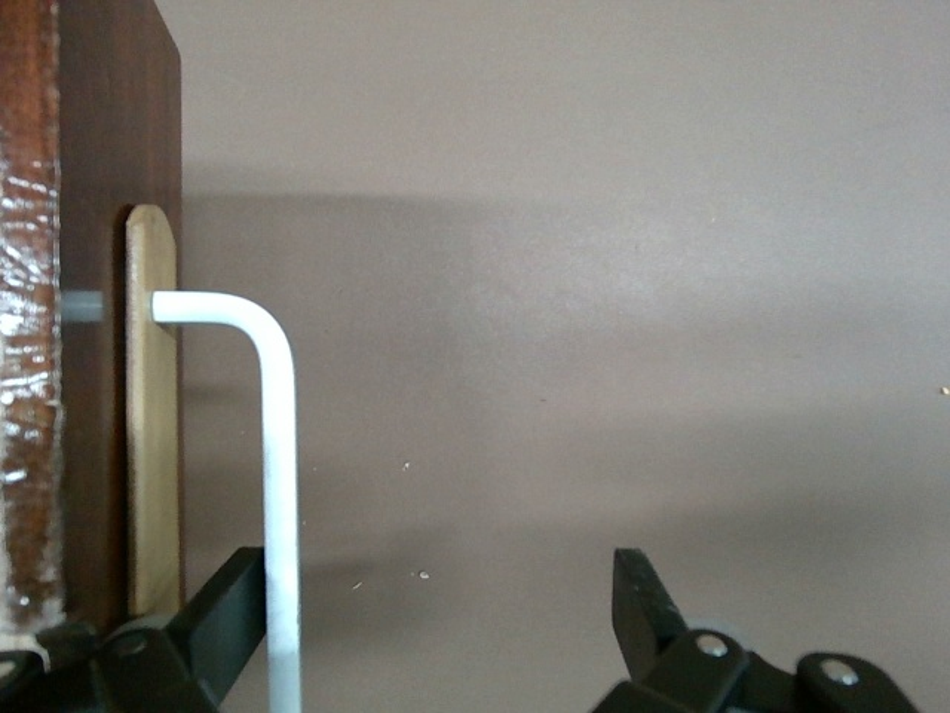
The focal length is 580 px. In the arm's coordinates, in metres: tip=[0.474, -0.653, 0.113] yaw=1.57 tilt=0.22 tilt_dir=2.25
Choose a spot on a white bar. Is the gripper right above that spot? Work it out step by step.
White bar: pixel (172, 308)
Where the gripper would land: (417, 501)
Gap right in the picture ≈ -0.065 m
Gap up in the picture ≈ 0.075 m
Picture right, in the arm's axes = (cos(yaw), sin(yaw)) = (cos(1.57), sin(1.57)) = (0.001, 1.000)
Picture up, in the arm's axes = (-sin(yaw), cos(yaw)) = (-1.000, 0.001)
Move = gap right · picture right + gap up · picture up = -0.065 · (0.001, 1.000) + 0.075 · (-1.000, 0.001) = (-0.075, -0.065) m
New position = tip + move = (0.474, -0.653) + (-0.075, -0.065) = (0.399, -0.718) m
Length of the move = √((-0.075)² + (-0.065)²) = 0.099 m
Lined up (within 0.02 m)? 0.099 ≥ 0.02, so no
